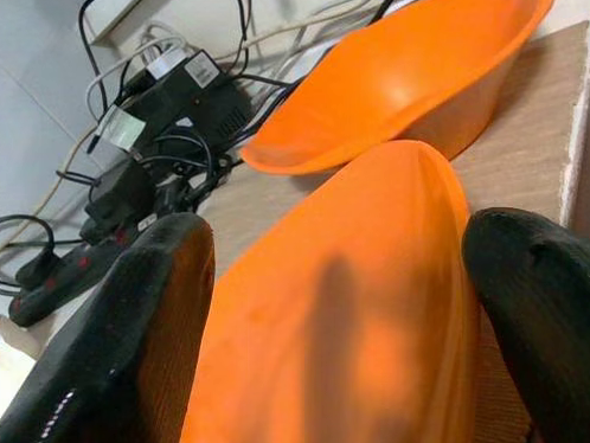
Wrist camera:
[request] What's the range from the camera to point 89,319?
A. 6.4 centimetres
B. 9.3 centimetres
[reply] A. 6.4 centimetres
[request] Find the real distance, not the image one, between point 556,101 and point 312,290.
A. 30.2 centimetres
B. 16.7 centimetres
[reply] B. 16.7 centimetres
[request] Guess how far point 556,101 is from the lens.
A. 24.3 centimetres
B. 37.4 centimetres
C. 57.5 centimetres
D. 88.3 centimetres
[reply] A. 24.3 centimetres
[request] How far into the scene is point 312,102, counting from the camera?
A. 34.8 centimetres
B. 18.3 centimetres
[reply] A. 34.8 centimetres
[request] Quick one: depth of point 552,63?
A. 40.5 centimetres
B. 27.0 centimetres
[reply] B. 27.0 centimetres
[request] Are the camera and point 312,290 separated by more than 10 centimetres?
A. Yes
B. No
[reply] A. Yes
